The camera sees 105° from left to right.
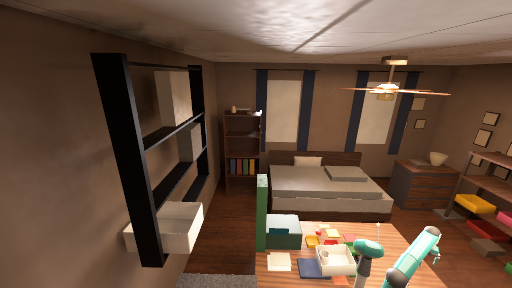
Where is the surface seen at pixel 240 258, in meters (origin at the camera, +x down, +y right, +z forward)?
(1.625, -0.220, 2.799)

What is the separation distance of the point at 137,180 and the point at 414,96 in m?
5.36

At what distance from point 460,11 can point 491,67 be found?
14.442 ft

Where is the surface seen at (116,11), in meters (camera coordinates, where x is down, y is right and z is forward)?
(-0.534, -0.563, 0.796)

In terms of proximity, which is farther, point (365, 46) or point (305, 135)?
point (305, 135)

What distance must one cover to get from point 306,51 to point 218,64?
2.58m

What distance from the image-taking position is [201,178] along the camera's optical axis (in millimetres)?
2389

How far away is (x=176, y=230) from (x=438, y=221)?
176.20 inches

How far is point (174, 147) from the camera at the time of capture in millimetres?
2249

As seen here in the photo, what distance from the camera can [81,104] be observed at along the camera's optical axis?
106.3 cm

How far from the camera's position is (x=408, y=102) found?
4.30m

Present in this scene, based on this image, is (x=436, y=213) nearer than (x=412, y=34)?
No

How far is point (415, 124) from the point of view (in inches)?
176.74

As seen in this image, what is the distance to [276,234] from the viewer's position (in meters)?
1.99

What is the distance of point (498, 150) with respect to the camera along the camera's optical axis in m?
3.32

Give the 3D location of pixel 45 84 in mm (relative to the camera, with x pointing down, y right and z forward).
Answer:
(-266, -942, 882)

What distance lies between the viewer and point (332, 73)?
417.5 centimetres

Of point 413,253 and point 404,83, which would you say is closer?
point 413,253

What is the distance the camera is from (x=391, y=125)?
4523 millimetres

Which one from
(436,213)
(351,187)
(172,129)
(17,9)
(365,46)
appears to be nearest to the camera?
(17,9)

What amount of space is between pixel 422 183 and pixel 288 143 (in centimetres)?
264.1

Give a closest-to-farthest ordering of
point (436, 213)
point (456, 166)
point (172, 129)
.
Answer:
1. point (172, 129)
2. point (436, 213)
3. point (456, 166)

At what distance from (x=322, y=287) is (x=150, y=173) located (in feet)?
5.96
